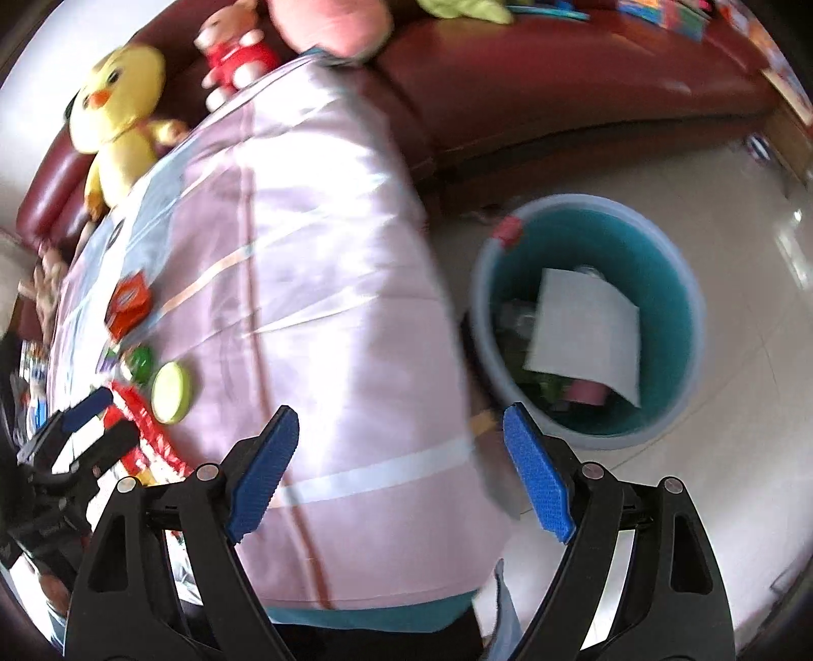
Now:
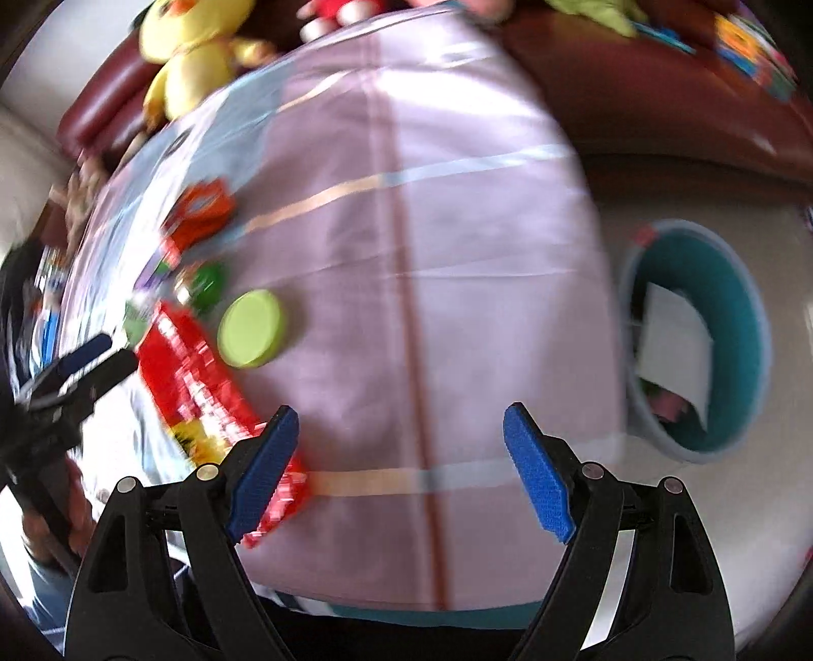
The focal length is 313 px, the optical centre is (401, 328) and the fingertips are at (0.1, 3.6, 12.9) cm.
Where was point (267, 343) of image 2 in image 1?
[179, 403]
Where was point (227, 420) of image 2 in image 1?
[164, 465]
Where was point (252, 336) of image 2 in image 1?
[170, 399]
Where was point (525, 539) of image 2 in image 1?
[380, 540]
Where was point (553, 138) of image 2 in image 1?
[377, 168]
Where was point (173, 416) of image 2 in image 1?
[133, 469]
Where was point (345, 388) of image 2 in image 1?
[227, 429]
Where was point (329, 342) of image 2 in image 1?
[215, 395]
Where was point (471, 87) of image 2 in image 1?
[309, 141]
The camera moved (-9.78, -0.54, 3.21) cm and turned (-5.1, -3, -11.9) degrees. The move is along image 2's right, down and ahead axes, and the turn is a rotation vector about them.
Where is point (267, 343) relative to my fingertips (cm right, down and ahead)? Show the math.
In image 1: (179, 403)
Lens distortion: too large to triangulate
Estimated depth ~ 19.4 cm
Right of the camera ~ -8.9 cm
Down from the camera ~ 1.0 cm
From the fingertips = (right, down, depth) - fingertips = (-8.9, 1.0, 19.4) - (0.1, 3.6, 12.9) = (-9.0, -2.6, 6.5) cm
Between the fingers? no
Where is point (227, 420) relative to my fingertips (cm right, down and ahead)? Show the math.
In image 1: (164, 465)
Lens distortion: too large to triangulate
Estimated depth ~ 18.5 cm
Right of the camera ~ -12.0 cm
Down from the camera ~ 6.4 cm
From the fingertips = (right, down, depth) - fingertips = (-12.0, 6.4, 18.5) - (0.1, 3.6, 12.9) = (-12.1, 2.8, 5.6) cm
Between the fingers? no
